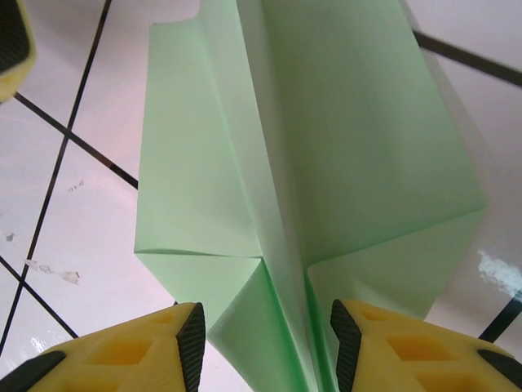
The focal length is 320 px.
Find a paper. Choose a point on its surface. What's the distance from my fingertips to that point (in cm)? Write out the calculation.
Where the fingertips would meet: pixel (267, 318), depth: about 9.3 cm
Paper: pixel (307, 177), depth: about 11.9 cm
Ahead = object depth - fingertip depth = 11.9 - 9.3 = 2.6 cm
Right of the fingertips: about 1.5 cm
Down from the fingertips: about -4.2 cm
Straight-line distance = sqrt(ahead^2 + right^2 + down^2) = sqrt(2.6^2 + 1.5^2 + (-4.2)^2) = 5.2 cm
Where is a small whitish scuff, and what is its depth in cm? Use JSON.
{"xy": [495, 271], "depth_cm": 9.8}
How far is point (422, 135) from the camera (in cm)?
10.3
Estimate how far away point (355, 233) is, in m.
0.114
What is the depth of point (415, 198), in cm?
10.5
